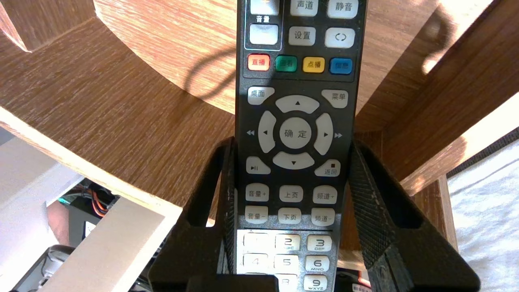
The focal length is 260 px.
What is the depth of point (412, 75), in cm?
16.3
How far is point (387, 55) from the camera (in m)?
0.161
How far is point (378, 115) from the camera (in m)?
0.192
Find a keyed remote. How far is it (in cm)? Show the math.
Position in the image: (298, 80)
Opposite edges: (235, 141), (351, 147)
Span in the image = sqrt((351 - 235)^2 + (147 - 141)^2) = 116 px
Real span: about 4.6 cm
Distance = focal length * real span / span in the image = 260 * 4.6 / 116 = 10.3 cm
